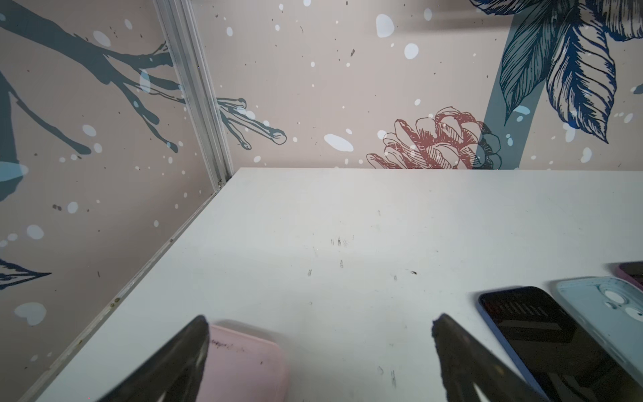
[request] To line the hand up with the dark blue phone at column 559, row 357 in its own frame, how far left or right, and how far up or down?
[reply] right by 195 millimetres, then down by 105 millimetres
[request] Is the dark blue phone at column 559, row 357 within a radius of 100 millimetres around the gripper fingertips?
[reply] no
